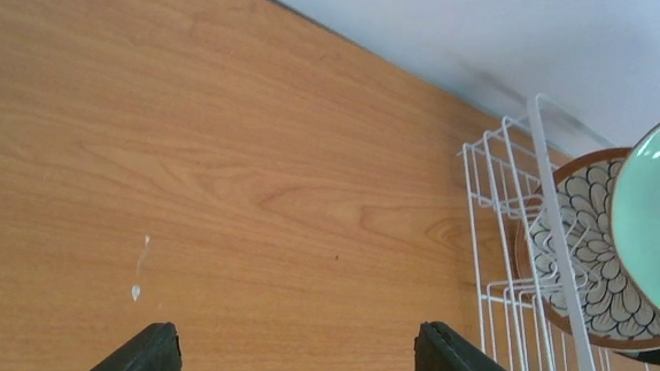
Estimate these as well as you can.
Euclidean distance to the light teal plate near (635, 199) from fingertips: 396 mm.
